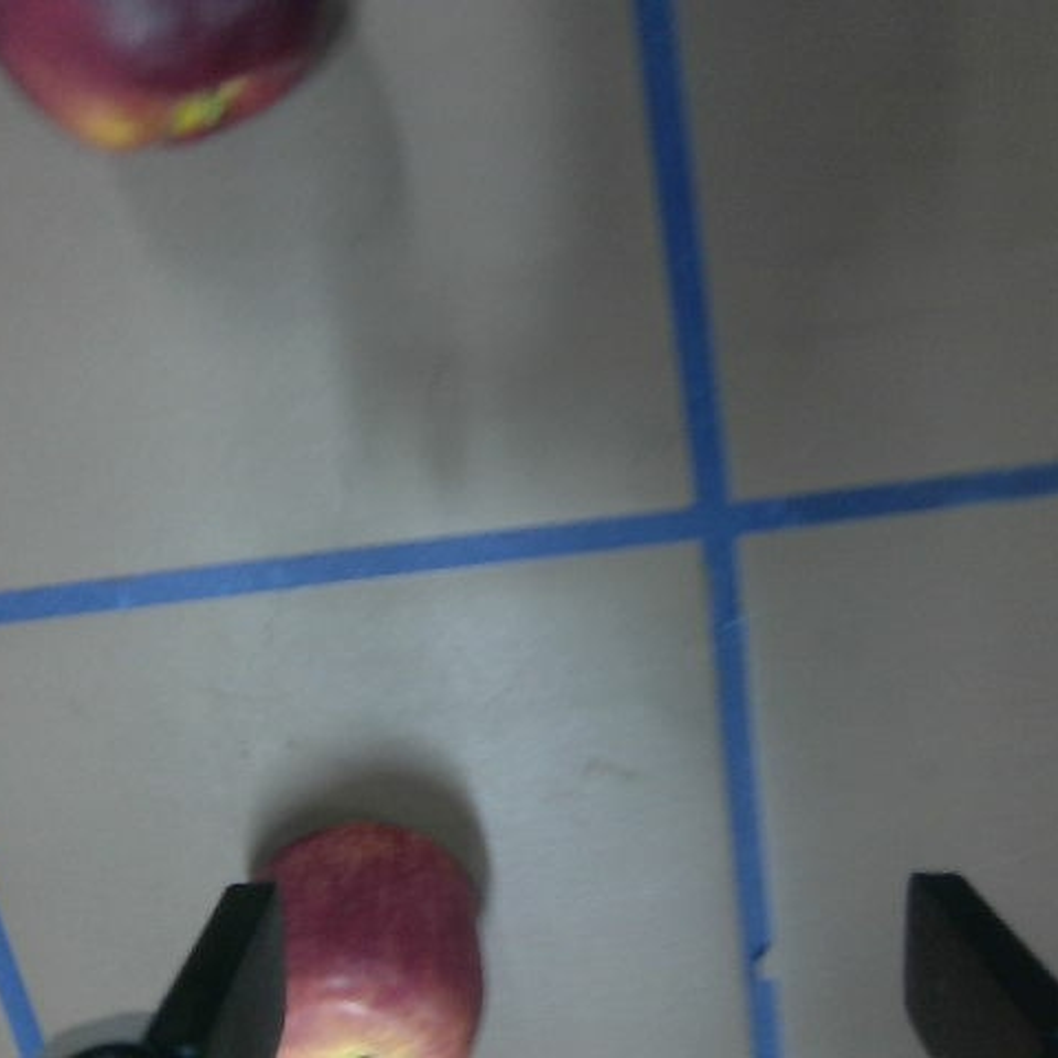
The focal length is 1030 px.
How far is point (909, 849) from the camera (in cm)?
33.4
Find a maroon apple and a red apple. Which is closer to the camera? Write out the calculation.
Maroon apple: at (150, 56), depth ~ 20.7 cm
Red apple: at (375, 937), depth ~ 27.7 cm
Depths: 20.7 < 27.7
Closer to the camera: maroon apple
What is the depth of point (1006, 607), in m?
0.307
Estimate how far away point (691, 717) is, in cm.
31.8
